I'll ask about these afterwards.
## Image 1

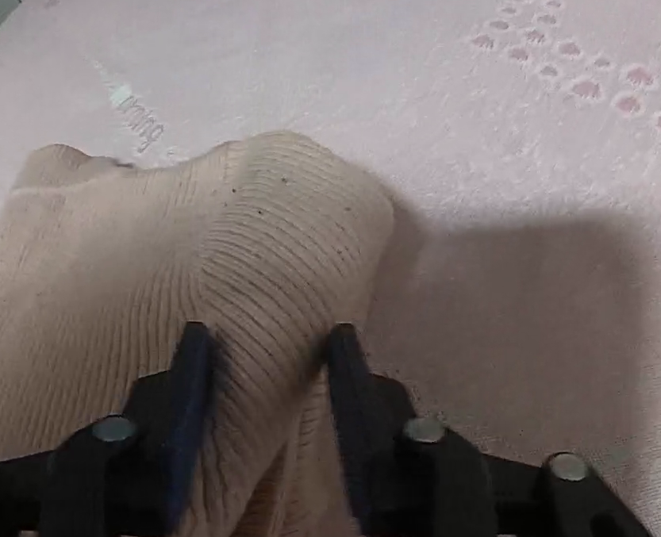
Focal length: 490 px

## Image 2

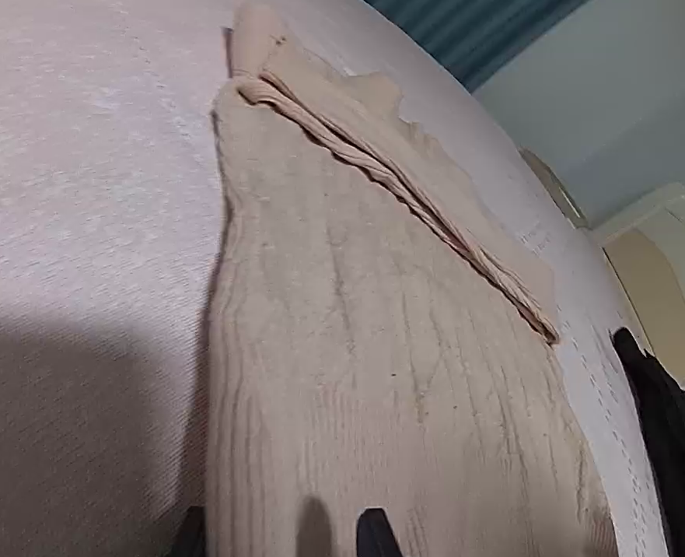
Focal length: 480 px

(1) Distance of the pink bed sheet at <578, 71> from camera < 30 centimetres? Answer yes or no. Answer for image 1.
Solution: yes
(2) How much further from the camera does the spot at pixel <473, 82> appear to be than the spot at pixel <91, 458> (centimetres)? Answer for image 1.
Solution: 18.2
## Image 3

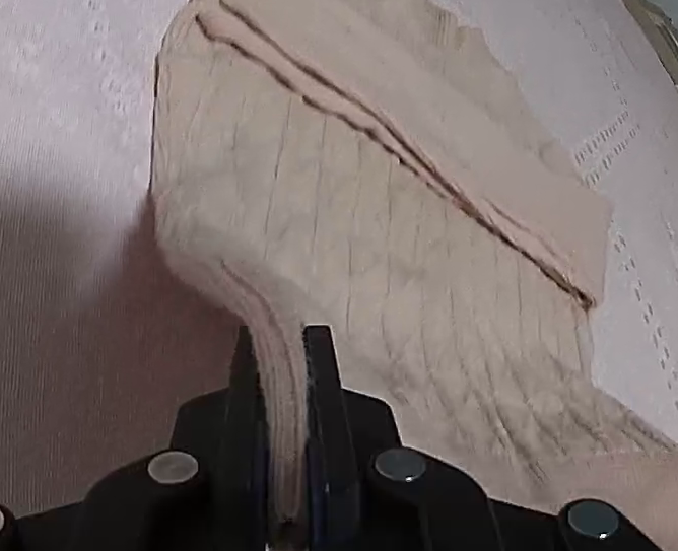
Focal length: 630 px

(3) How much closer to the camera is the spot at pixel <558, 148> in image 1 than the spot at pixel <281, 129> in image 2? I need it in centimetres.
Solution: 7.0
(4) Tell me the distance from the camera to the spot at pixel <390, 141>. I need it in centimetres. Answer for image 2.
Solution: 36.6
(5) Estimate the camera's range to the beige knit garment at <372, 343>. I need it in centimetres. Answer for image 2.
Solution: 20.2
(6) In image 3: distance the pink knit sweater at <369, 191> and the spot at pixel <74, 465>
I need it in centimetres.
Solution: 20.9
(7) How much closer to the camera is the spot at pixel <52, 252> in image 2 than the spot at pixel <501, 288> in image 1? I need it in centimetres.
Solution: 5.4
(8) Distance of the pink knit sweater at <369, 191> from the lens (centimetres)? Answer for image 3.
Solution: 33.2
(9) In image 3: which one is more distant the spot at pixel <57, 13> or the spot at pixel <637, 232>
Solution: spot at pixel <637, 232>
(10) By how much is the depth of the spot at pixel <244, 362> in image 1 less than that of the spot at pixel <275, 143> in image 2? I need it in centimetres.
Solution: 13.9
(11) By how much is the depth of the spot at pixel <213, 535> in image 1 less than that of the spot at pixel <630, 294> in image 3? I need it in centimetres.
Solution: 47.0
